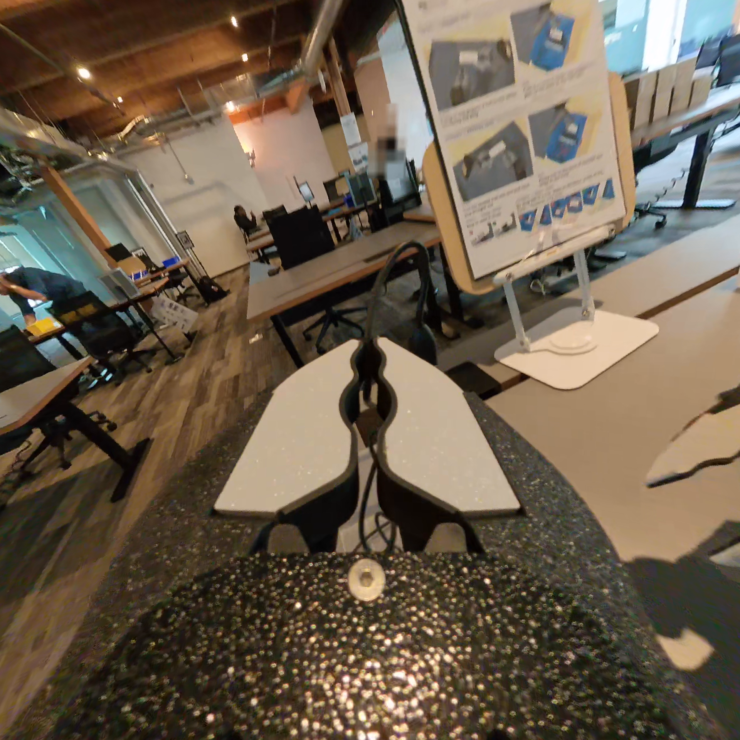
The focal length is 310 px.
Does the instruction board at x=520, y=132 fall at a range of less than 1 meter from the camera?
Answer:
Yes.
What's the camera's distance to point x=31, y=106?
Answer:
4.162 meters.
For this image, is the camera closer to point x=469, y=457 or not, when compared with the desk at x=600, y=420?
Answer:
Yes.
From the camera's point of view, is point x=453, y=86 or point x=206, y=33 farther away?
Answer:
Point x=206, y=33.
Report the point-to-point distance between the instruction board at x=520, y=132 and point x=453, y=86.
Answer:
0.119 meters.
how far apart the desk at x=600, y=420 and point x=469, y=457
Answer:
0.449 meters.
